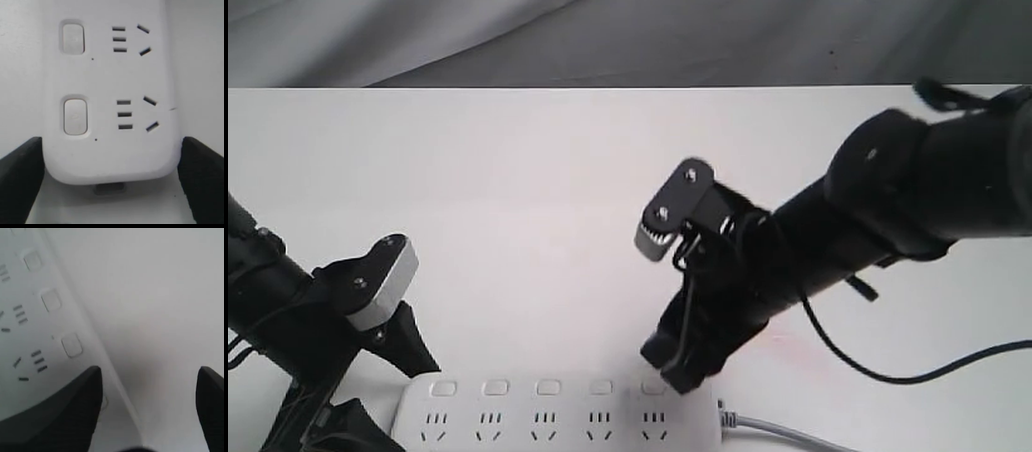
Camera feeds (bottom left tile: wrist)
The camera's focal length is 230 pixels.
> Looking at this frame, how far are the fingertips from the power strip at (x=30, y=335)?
10.2 cm
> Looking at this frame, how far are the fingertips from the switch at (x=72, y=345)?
7.3 cm
